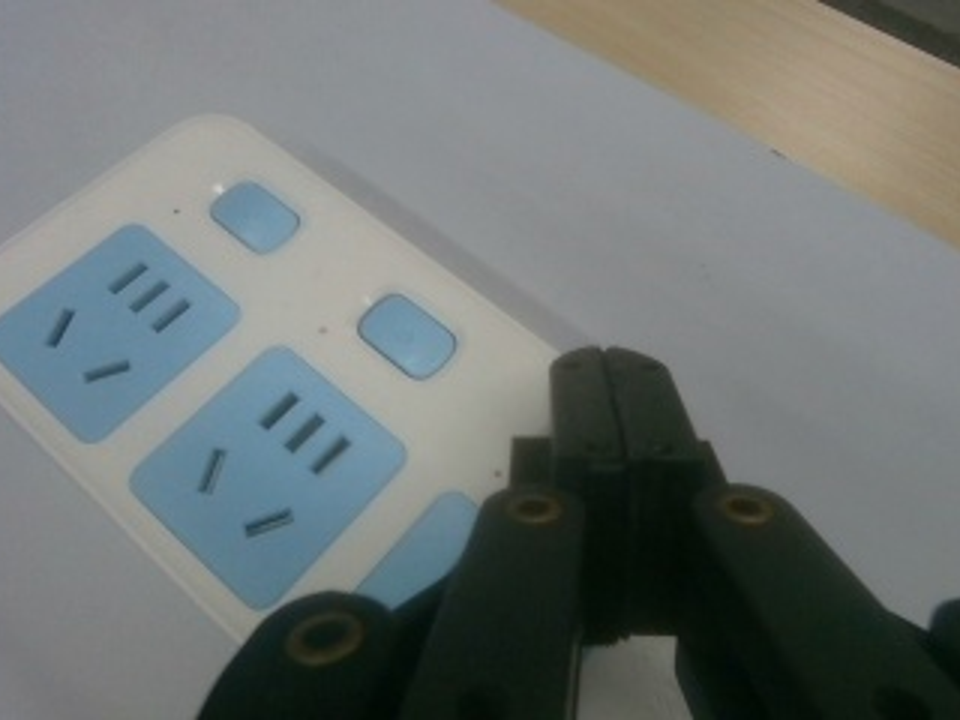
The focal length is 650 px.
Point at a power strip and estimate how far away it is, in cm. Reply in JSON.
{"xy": [277, 388], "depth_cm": 11.6}
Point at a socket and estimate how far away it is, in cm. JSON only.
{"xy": [124, 319], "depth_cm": 12.1}
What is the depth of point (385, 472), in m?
0.11
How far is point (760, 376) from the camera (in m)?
0.15
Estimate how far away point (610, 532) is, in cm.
7.9
